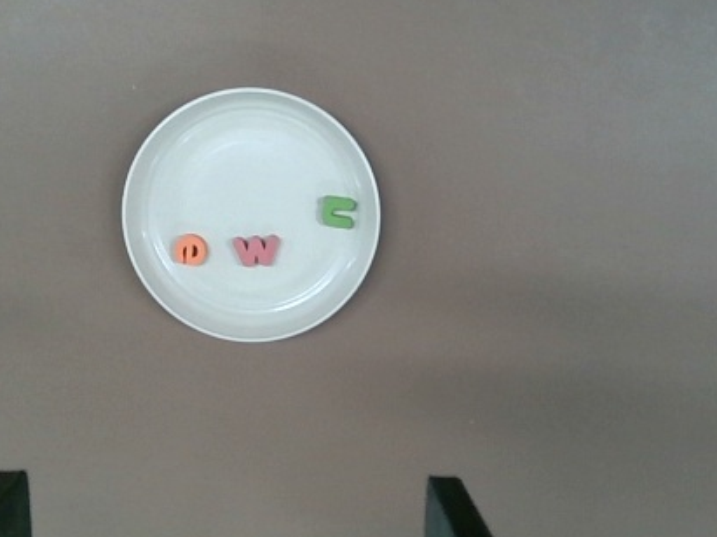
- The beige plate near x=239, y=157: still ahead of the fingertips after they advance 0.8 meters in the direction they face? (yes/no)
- No
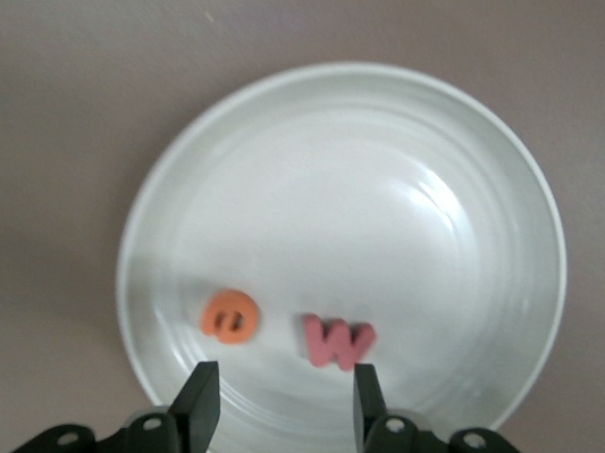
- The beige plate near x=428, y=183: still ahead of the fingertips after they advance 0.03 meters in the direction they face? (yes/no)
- Yes
